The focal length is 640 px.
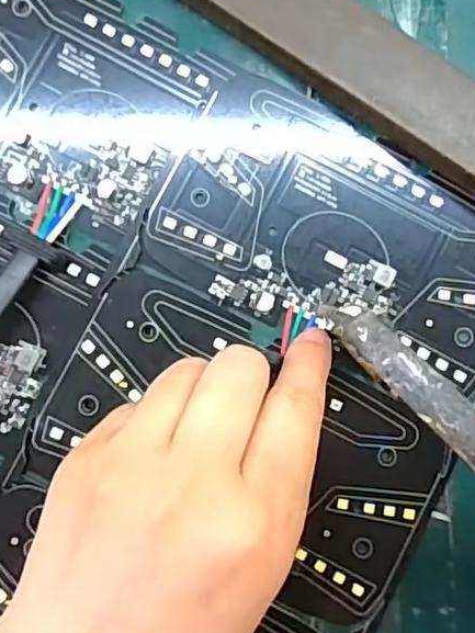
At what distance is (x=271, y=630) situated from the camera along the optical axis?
229mm

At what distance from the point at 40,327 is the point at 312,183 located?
10.7 cm

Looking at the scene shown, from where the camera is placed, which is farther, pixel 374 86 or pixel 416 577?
pixel 416 577

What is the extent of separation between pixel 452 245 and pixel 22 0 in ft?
0.58

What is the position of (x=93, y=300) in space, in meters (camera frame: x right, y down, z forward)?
(-0.049, -0.006, 0.222)

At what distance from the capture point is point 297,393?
185mm

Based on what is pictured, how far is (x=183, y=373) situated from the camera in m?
0.19

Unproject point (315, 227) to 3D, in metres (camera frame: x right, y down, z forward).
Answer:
(0.028, -0.032, 0.223)

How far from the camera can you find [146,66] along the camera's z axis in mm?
222

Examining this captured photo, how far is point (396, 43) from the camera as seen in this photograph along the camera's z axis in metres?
0.21

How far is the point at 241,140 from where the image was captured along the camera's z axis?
0.22 meters

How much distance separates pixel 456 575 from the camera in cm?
23.0

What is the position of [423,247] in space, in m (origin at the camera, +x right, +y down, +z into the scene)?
(0.066, -0.025, 0.225)

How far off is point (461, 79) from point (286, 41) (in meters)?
0.06

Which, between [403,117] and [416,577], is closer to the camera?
[403,117]

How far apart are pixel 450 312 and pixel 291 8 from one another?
118 millimetres

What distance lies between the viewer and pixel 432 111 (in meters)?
0.21

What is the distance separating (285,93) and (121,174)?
0.07 metres

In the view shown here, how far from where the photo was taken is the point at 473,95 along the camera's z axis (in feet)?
0.69
